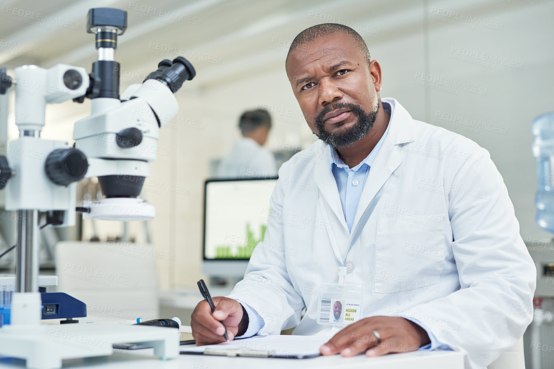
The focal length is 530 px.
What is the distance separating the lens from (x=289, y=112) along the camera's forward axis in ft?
14.9

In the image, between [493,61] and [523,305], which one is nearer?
[523,305]

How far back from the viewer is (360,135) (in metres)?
1.37

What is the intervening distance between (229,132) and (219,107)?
453 millimetres

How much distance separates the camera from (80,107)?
546 centimetres

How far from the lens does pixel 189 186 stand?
5211mm

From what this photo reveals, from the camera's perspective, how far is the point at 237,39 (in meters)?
4.60

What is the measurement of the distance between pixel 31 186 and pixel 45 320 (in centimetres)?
59

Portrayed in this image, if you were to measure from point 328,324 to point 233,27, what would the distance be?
143 inches

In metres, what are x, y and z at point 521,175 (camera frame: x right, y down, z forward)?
(1.27, -0.05, 2.74)

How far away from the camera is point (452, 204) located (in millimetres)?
1189

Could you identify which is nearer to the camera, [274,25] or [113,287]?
[113,287]

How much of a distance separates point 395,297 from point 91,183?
3.65 metres

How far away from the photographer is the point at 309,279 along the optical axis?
132 centimetres

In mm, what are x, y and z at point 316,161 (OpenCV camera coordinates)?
(113, -65, 1501)

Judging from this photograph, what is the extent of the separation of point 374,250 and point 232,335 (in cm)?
40

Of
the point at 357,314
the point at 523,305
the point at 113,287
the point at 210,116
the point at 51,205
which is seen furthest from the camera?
the point at 210,116

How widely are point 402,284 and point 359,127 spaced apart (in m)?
0.42

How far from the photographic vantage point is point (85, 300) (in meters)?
2.28

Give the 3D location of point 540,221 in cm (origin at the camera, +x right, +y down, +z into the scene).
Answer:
(132, 18, 263)

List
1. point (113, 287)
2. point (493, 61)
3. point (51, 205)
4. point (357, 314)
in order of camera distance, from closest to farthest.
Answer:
point (51, 205) → point (357, 314) → point (113, 287) → point (493, 61)

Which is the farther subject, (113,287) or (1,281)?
(113,287)

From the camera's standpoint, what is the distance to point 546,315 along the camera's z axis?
2348mm
